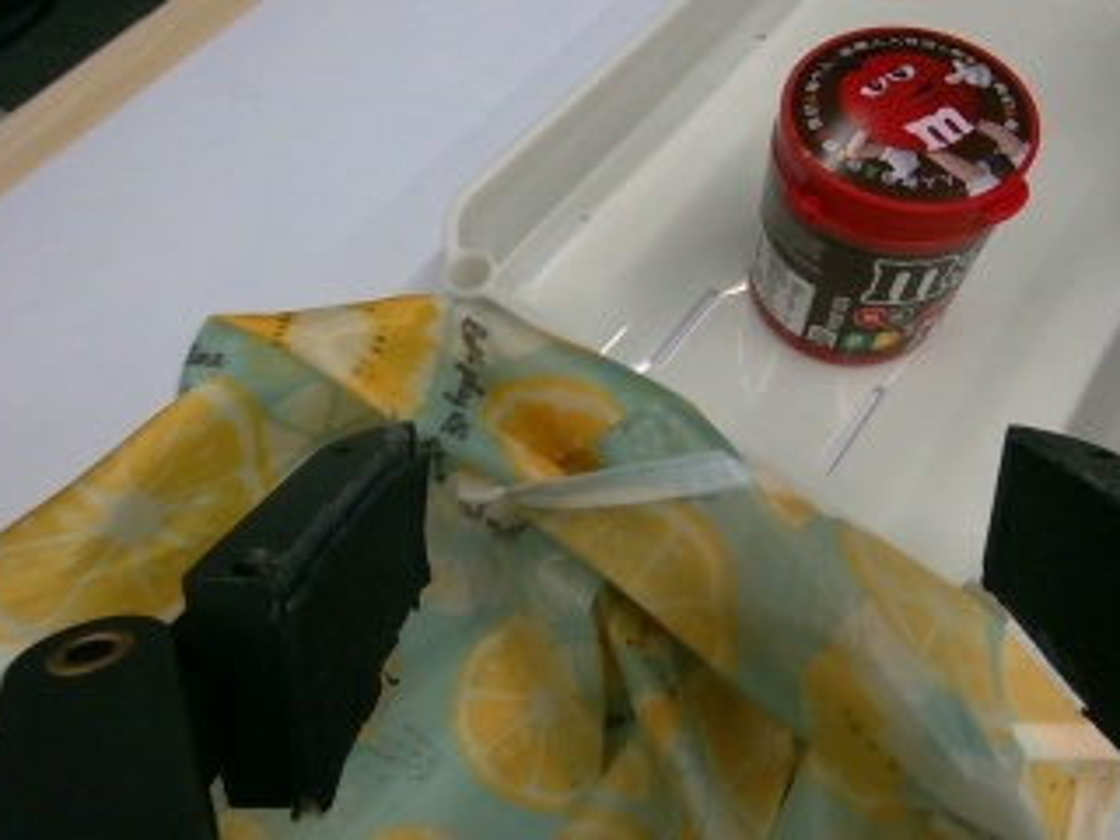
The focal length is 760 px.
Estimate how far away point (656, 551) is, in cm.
15.0
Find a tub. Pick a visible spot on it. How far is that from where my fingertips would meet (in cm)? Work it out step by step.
Where the fingertips would meet: pixel (705, 470), depth ~ 11.4 cm
Tub: pixel (887, 194), depth ~ 18.0 cm
Forward = object depth - fingertip depth = 18.0 - 11.4 = 6.6 cm
Right of the fingertips ~ 4.9 cm
Down from the fingertips ~ -6.1 cm
Distance = sqrt(forward**2 + right**2 + down**2) = sqrt(6.6**2 + 4.9**2 + (-6.1)**2) = 10.2 cm
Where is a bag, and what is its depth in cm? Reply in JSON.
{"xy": [600, 645], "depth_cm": 18.2}
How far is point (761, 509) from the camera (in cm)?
14.2
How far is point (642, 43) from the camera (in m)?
0.27
